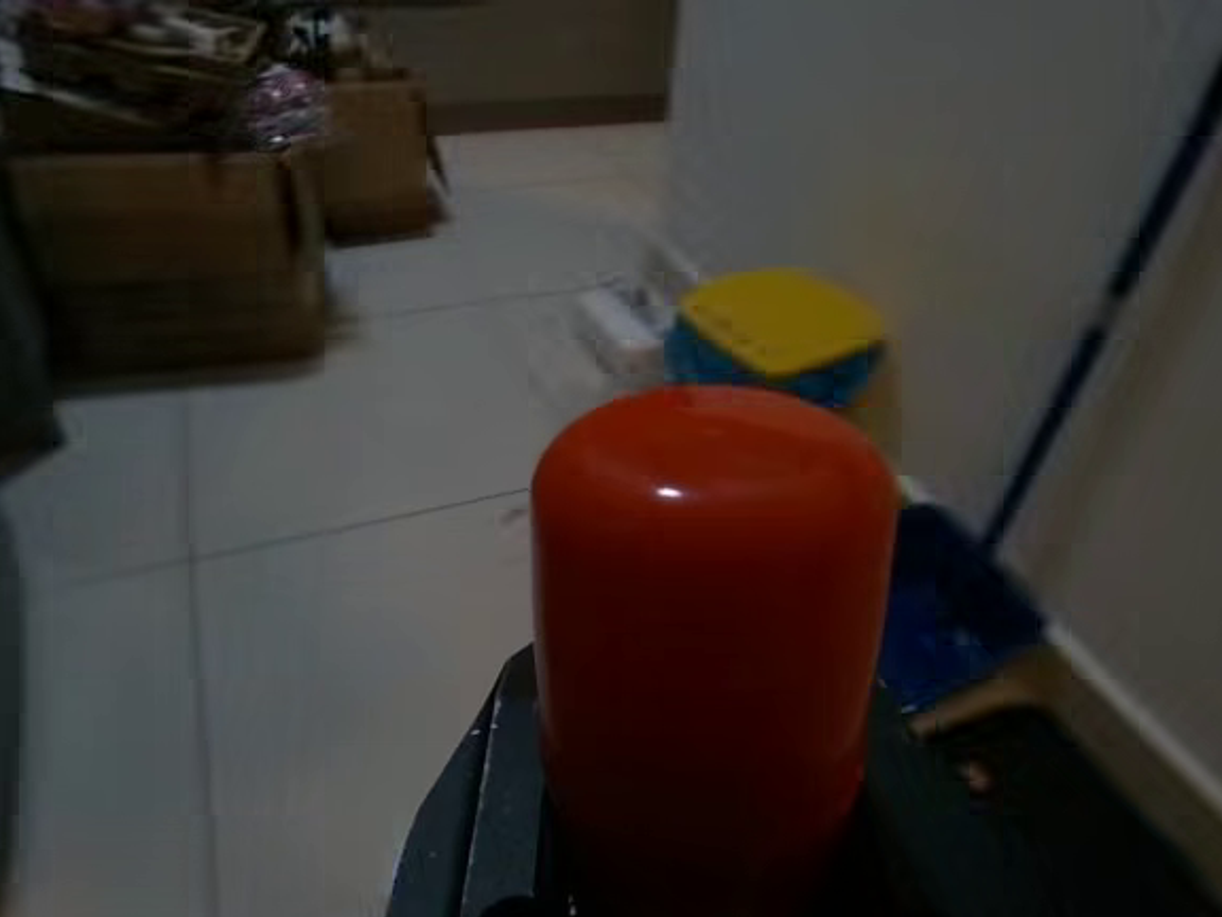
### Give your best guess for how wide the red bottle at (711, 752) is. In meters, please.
Approx. 0.026 meters.

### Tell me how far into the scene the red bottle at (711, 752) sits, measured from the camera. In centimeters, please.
Approx. 6.1 centimeters.

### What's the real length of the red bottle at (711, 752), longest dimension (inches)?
Approx. 1.7 inches.

